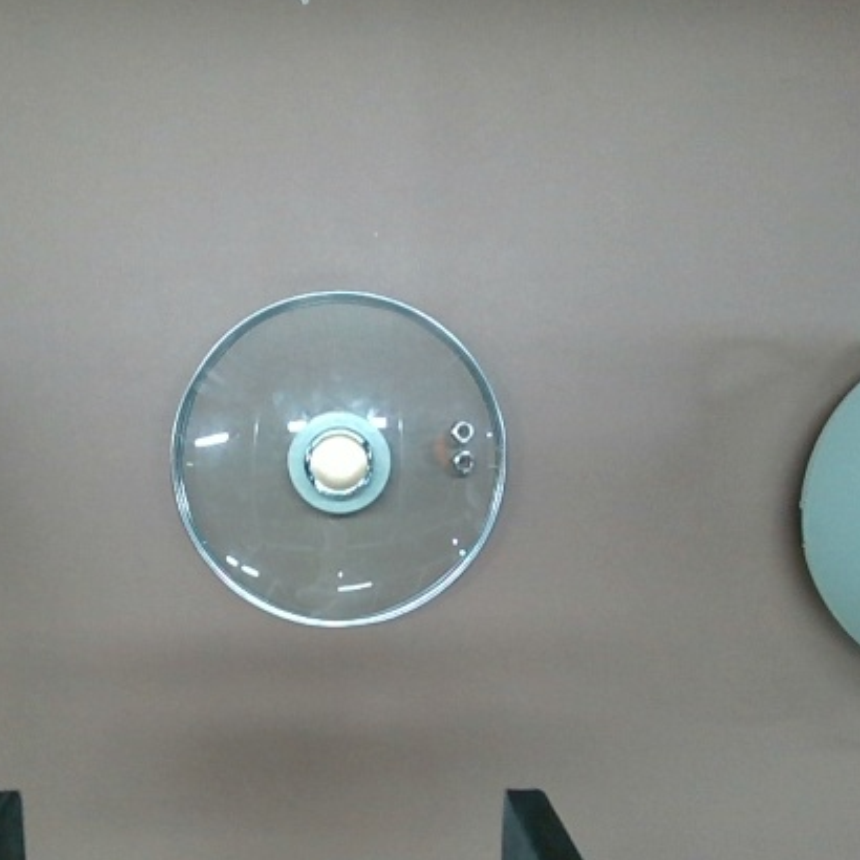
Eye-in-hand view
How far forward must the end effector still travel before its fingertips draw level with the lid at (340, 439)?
38.7 cm
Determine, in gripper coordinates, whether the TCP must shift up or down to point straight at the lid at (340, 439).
up
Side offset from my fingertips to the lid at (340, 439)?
right: 2.6 cm
